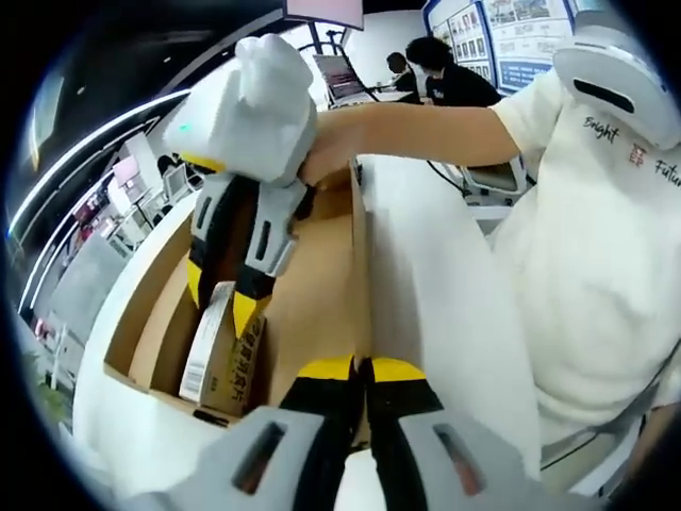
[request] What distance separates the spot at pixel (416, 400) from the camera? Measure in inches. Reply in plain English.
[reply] The spot at pixel (416, 400) lies at roughly 2.5 in from the camera.
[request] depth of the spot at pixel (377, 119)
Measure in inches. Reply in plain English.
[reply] The spot at pixel (377, 119) has a depth from the camera of 6.6 in.
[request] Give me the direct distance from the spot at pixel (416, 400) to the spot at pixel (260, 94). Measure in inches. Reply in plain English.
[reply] In the real scene, the spot at pixel (416, 400) and the spot at pixel (260, 94) are separated by 5.4 in, point to point.
